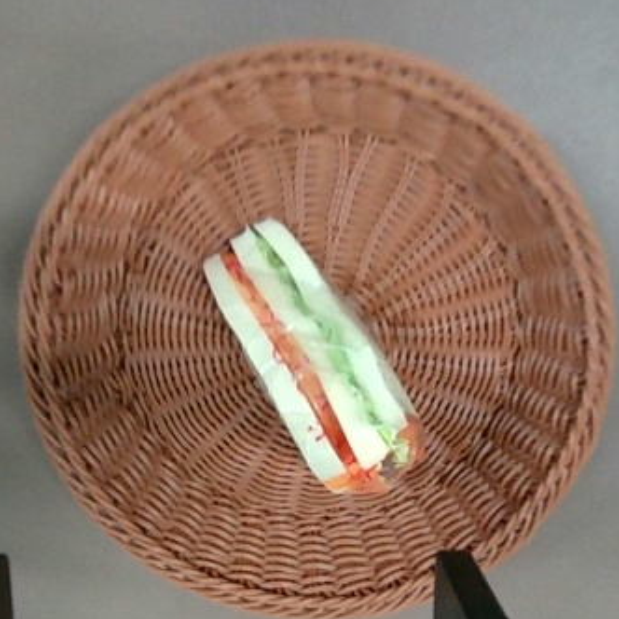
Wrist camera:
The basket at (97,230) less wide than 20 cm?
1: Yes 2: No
2
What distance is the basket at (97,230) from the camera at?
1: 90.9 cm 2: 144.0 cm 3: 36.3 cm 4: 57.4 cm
3
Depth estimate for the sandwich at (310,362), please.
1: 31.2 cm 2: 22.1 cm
1
